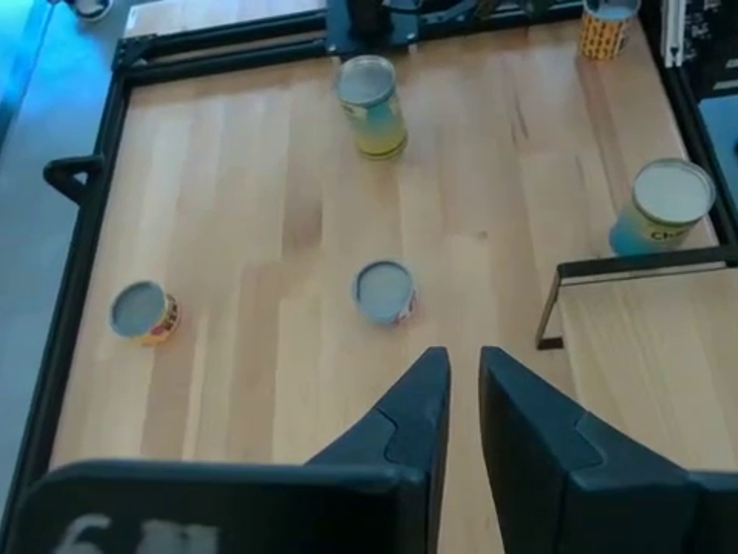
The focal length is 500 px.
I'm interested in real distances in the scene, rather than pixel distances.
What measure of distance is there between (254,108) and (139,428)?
0.426m

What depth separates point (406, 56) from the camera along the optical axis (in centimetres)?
68.3

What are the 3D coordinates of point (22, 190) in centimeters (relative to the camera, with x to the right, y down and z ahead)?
(-130.7, -32.9, 199.9)

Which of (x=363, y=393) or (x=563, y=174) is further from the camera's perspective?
(x=563, y=174)

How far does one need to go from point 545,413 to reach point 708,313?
0.327 m

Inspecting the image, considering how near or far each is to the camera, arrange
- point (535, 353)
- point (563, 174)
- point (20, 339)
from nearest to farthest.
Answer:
point (535, 353) < point (563, 174) < point (20, 339)

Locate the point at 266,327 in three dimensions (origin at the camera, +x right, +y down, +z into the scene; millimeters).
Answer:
(-110, 55, 555)

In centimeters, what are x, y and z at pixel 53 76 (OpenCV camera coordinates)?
(-134.2, -85.8, 224.7)

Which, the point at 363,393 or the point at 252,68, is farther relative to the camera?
the point at 252,68

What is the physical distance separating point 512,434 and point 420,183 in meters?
0.534

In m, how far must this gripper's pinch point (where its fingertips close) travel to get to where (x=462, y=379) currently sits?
0.395

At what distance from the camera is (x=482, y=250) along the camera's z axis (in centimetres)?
54.0

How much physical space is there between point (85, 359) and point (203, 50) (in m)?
0.466

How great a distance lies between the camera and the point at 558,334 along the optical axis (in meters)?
0.480

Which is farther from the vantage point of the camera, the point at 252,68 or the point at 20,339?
the point at 20,339

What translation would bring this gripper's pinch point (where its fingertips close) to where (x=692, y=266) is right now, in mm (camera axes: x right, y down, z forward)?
(211, -27, 226)

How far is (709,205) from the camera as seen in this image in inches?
15.93

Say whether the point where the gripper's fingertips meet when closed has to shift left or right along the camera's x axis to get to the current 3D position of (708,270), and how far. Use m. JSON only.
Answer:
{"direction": "right", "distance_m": 0.223}

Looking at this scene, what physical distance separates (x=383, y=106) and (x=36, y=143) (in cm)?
206.8

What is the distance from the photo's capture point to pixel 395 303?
0.508 meters

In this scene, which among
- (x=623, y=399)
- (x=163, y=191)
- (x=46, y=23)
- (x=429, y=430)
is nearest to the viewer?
(x=429, y=430)

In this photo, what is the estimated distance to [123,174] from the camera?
2.259ft

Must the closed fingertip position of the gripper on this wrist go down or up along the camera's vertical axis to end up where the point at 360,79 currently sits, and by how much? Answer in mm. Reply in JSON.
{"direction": "up", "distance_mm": 235}

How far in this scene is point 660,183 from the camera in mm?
424

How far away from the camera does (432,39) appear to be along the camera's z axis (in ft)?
2.252

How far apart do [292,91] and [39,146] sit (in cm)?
184.5

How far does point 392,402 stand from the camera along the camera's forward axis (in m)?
0.076
